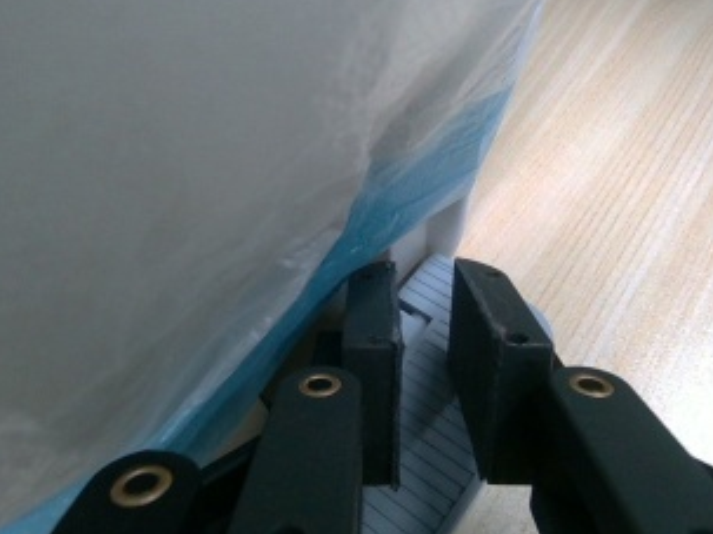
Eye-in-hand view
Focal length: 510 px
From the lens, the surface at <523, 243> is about 0.142 m away.
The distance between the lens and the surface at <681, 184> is 0.148 m.
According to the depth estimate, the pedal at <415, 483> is 0.081 m from the camera.
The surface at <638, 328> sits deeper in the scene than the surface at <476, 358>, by 0.043 m.
